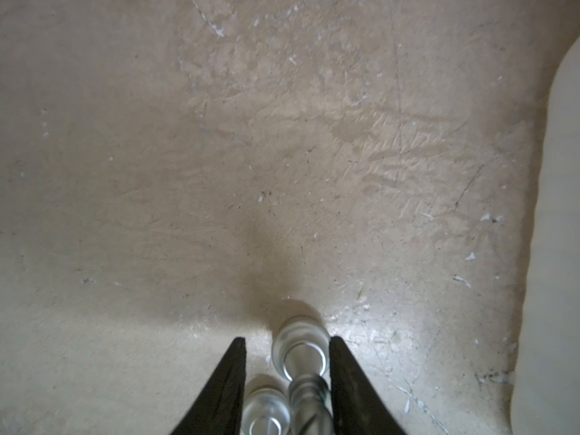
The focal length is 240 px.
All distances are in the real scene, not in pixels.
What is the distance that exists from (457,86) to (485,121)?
0.021m

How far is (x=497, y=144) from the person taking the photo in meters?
0.120

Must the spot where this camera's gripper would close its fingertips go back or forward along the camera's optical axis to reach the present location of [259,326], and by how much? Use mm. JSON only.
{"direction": "forward", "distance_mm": 28}

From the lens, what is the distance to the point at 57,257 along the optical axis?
0.382 feet

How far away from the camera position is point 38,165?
4.40 inches

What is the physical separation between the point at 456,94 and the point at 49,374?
237mm

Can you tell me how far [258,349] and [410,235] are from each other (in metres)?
0.094

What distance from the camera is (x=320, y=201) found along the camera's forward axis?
119 mm

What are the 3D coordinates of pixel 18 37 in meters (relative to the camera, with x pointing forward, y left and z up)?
(0.106, 0.119, 0.074)

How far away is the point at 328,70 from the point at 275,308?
111 mm

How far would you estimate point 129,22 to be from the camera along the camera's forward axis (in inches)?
4.23

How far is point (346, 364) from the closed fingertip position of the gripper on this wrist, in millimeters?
25

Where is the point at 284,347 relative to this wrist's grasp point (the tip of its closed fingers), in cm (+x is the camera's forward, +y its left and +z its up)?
(1.8, 0.3, -0.7)

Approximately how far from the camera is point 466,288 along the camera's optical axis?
5.00 inches

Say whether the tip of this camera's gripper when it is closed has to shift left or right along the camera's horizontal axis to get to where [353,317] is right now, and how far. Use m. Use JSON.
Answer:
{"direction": "right", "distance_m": 0.032}

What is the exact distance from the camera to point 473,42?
4.52 inches

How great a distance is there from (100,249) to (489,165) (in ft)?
0.635

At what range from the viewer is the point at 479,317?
0.424 feet

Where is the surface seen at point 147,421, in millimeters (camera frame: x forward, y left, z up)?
(127, 73, -98)

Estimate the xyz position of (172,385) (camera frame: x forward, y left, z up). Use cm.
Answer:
(12.5, 6.0, -8.0)

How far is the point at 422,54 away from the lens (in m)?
0.114

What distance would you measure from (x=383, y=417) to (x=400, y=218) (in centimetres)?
8.3
